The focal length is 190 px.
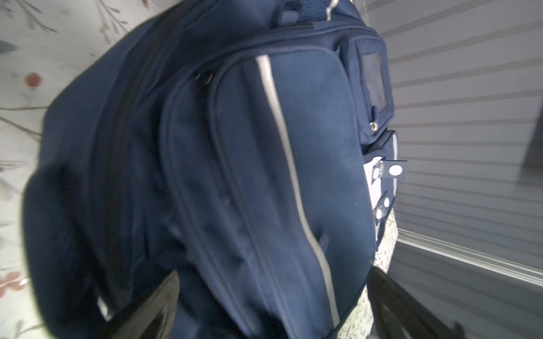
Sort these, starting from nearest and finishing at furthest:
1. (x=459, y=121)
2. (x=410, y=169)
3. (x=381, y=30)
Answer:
(x=381, y=30), (x=459, y=121), (x=410, y=169)

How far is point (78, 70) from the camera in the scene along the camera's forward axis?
0.410ft

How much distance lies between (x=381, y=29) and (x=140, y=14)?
0.459 meters

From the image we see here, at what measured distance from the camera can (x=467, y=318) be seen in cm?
59.8

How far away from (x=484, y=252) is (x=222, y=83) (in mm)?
990

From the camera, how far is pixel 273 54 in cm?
10.9

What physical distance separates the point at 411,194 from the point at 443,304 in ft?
1.180

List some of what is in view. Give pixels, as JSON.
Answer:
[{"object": "navy student bag", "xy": [308, 164]}]

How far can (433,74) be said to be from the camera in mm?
409

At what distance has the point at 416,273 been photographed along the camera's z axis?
0.733m

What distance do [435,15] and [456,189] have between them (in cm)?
45.0

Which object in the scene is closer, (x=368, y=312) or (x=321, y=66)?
(x=321, y=66)

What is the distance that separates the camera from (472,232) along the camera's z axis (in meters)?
0.624

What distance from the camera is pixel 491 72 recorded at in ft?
1.172

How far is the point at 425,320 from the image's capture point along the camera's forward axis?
0.061 m

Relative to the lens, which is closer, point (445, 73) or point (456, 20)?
point (456, 20)

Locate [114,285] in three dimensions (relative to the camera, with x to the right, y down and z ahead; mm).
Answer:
(-84, 58, 101)

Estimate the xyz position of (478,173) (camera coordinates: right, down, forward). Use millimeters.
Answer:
(534, 9, 488)
